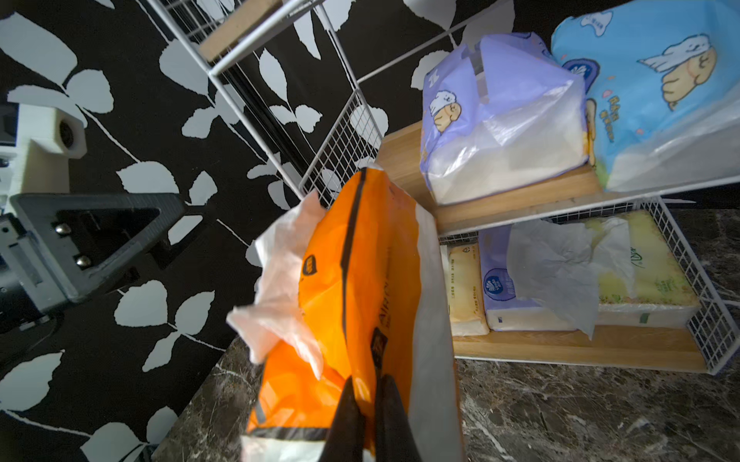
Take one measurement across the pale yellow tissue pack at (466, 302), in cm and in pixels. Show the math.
True span: about 12.4 cm
Edges: (459, 246), (470, 335)
Apparent span = sqrt((470 - 459)^2 + (335 - 246)^2) = 90 px
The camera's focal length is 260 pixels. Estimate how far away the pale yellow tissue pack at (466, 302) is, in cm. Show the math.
Distance from the camera = focal length * true span / apparent span = 260 * 12.4 / 90 = 35.8 cm
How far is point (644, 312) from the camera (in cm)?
27.2
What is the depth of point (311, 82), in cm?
55.3
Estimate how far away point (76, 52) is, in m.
0.46
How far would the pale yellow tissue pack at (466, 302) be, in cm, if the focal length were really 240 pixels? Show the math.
Distance from the camera = focal length * true span / apparent span = 240 * 12.4 / 90 = 33.1 cm
